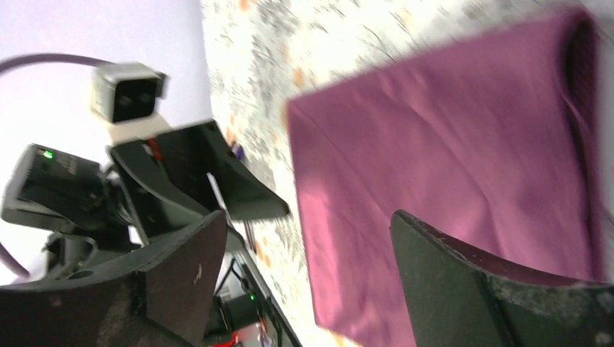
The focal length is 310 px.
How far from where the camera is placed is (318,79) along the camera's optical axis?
28.2 cm

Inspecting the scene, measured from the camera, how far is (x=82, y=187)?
0.902 ft

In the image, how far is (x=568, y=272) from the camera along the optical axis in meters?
0.131

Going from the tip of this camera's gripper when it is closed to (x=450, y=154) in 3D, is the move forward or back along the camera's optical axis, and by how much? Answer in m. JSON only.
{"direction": "forward", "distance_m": 0.020}

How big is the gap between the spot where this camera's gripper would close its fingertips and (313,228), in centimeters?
17.2

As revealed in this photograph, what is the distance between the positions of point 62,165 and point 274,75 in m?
0.224

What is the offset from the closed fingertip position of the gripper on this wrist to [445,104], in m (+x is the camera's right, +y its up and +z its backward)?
(0.073, 0.057, -0.016)

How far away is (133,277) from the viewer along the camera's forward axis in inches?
2.86

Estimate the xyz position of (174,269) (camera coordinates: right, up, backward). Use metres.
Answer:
(-0.040, -0.028, -0.093)

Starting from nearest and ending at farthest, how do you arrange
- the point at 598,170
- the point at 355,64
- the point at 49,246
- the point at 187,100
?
the point at 598,170 → the point at 355,64 → the point at 49,246 → the point at 187,100

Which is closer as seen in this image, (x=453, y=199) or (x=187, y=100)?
(x=453, y=199)

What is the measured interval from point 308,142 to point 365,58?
0.102m

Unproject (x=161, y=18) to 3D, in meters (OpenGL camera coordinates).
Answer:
(-0.291, 0.312, -0.608)

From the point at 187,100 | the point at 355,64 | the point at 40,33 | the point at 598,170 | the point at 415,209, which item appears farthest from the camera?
the point at 187,100

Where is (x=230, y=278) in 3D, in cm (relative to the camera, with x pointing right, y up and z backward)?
(-18.8, -24.0, -73.8)

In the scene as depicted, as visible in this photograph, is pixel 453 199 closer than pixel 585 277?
No

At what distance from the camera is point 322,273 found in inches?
12.63

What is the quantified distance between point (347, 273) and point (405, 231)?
0.589ft

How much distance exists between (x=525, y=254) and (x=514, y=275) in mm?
95

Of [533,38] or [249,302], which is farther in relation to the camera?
[249,302]

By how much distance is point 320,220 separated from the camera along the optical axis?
1.011 ft

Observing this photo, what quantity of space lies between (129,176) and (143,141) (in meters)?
0.032

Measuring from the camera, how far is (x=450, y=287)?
0.284ft

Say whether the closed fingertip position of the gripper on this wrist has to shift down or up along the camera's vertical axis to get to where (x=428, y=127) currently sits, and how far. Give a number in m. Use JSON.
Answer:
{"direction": "up", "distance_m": 0.047}

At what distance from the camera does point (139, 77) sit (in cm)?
24.3

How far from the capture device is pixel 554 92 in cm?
12.1

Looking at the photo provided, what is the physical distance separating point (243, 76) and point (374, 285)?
34.4cm
